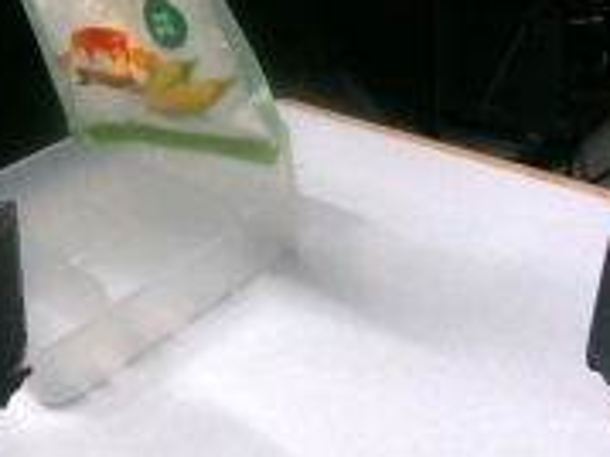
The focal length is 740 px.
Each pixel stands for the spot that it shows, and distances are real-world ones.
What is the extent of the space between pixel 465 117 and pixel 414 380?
1.495 m

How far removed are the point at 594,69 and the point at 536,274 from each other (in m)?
1.593

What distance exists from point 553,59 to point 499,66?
0.378 ft

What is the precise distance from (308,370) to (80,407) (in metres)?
0.134

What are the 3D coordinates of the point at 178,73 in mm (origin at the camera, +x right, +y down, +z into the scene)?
(-63, -77, 363)

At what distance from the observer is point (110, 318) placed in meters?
0.413

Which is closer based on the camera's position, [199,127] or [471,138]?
[199,127]

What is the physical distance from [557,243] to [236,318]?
217 mm

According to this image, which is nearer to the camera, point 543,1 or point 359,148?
point 359,148

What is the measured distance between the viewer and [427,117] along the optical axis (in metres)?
1.839

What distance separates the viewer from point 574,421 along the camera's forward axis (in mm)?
381

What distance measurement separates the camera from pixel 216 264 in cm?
46.8

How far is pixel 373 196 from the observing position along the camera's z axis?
58.3cm

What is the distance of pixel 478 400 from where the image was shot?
0.398 metres

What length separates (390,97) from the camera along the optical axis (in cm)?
184.9

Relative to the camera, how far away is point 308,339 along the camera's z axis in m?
0.451

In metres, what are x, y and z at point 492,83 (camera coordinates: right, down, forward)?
(0.428, -0.336, 1.754)

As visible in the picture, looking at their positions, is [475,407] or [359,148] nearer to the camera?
[475,407]

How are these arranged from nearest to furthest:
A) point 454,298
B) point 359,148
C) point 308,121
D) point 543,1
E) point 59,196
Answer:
point 454,298, point 59,196, point 359,148, point 308,121, point 543,1

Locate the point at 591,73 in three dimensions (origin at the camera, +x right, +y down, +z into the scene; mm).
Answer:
(705, -387, 1905)

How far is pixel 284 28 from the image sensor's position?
1609mm

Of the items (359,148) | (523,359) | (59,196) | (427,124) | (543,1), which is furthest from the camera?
(427,124)

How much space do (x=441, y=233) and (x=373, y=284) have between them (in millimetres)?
74
